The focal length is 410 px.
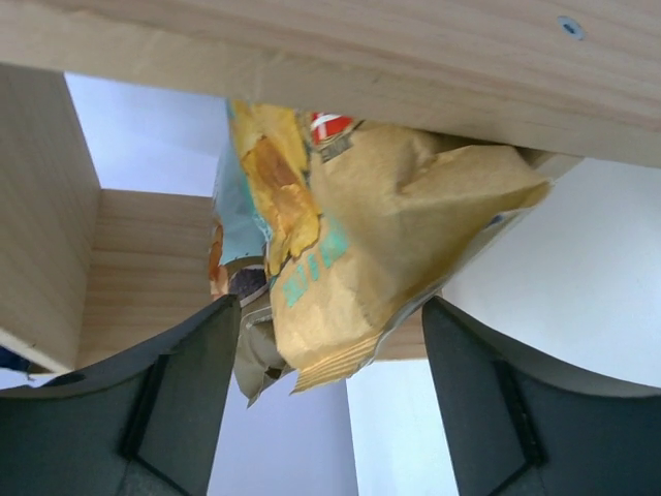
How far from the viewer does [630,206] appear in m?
0.306

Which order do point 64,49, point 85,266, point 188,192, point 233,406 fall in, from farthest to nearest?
1. point 233,406
2. point 188,192
3. point 85,266
4. point 64,49

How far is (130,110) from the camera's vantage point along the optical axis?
0.498 m

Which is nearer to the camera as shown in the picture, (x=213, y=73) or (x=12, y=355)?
(x=213, y=73)

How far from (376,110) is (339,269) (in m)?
0.090

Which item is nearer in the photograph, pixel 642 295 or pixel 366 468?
pixel 642 295

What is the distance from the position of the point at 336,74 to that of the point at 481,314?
16.73 inches

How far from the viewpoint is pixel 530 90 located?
0.098 metres

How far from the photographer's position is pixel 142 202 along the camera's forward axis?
454mm

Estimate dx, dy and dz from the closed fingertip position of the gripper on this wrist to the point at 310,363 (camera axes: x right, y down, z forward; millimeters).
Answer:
(-12, 41, 73)

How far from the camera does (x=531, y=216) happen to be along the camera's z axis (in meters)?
0.398

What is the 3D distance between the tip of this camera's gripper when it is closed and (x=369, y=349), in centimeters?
3.8

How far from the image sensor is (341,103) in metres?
0.091

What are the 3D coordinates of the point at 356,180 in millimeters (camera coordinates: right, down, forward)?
(6, -19, 106)

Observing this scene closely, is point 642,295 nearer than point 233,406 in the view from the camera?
Yes

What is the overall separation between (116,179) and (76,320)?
31.4cm

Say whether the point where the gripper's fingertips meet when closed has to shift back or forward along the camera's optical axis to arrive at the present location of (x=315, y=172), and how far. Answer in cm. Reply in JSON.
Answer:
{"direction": "back", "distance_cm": 2.4}

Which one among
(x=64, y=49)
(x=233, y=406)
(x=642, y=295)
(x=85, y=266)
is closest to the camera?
(x=64, y=49)

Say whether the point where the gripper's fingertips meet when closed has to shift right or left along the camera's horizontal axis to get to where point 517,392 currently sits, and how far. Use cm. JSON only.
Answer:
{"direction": "right", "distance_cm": 3.6}

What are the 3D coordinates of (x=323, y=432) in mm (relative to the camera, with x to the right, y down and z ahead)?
(-22, 372, 833)

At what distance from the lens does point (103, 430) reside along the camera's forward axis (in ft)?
0.207

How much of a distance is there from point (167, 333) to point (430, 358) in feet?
0.282

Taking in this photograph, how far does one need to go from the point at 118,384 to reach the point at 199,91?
59 mm

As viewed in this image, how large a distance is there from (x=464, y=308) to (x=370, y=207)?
1.383 feet

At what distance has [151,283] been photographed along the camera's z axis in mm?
422

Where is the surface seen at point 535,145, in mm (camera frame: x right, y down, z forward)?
(56, -30, 112)

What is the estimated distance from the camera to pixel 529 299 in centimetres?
39.5
